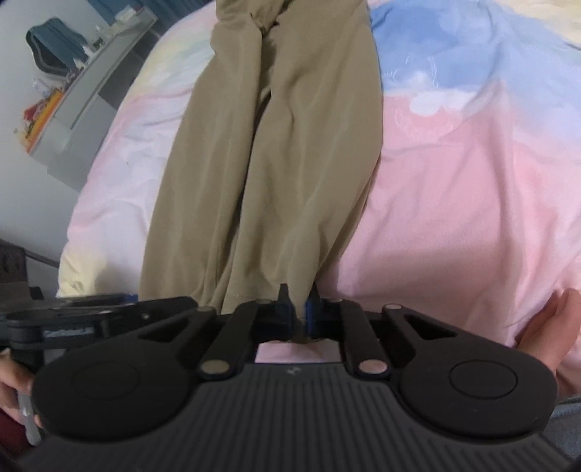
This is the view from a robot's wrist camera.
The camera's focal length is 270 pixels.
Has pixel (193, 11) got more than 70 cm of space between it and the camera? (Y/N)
Y
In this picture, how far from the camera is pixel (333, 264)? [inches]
6.4 in
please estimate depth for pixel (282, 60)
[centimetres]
25.0 cm
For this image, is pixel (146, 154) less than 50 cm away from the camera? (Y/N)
Y
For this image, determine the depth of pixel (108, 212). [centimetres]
33.6 cm
